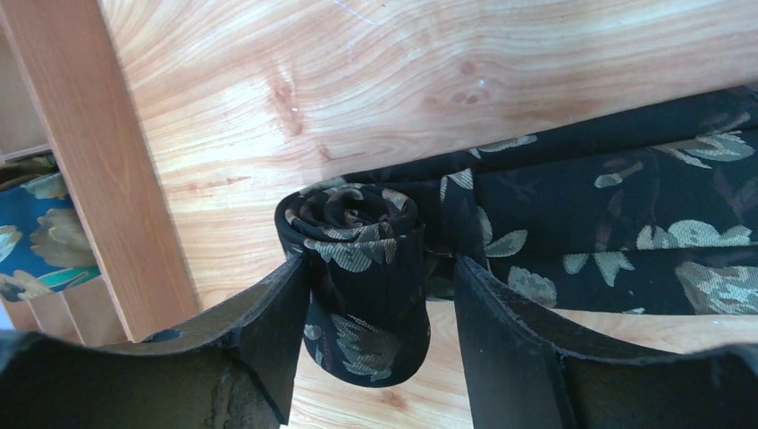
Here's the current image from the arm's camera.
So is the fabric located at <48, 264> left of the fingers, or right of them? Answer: It's left for the fabric located at <48, 264>.
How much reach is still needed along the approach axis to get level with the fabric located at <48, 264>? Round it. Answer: Still 4 cm.
